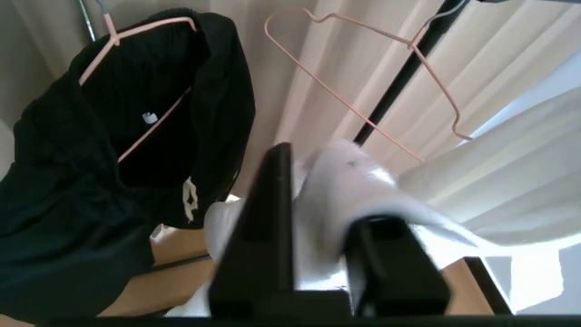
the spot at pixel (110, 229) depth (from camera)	36.0 centimeters
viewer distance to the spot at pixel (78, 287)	39.9 centimeters
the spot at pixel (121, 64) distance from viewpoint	32.5 centimeters
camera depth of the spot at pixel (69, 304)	42.4 centimeters
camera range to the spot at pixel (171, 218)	54.5 centimeters
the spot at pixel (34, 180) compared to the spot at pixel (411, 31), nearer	the spot at pixel (34, 180)
